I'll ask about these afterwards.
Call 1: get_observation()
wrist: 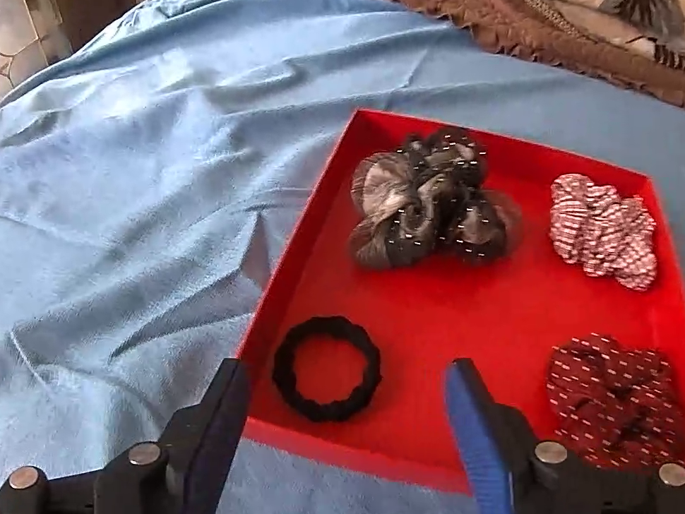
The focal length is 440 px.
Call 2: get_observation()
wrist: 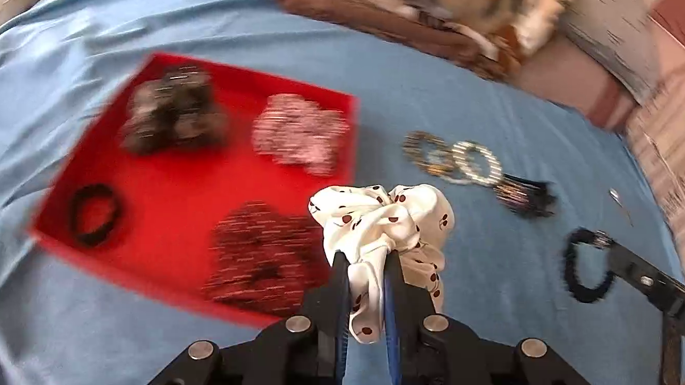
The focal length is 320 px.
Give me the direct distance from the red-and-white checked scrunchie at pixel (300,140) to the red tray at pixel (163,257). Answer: 5.9 in
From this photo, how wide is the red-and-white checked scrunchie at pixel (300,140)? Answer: 3.2 in
